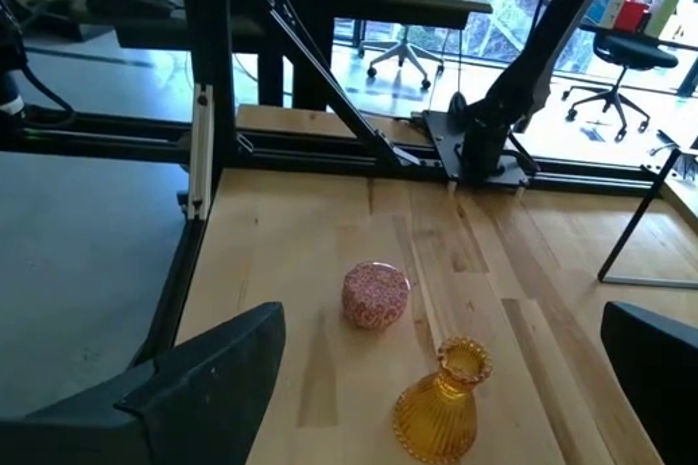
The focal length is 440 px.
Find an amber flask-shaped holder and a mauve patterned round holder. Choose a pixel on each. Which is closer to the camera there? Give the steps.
Amber flask-shaped holder: pixel (434, 409), depth ≈ 32.3 cm
Mauve patterned round holder: pixel (373, 282), depth ≈ 41.2 cm
Comparison: 32.3 < 41.2
Closer: amber flask-shaped holder
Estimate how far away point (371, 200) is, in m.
0.58
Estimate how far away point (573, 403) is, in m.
0.40
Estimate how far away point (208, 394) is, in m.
0.07
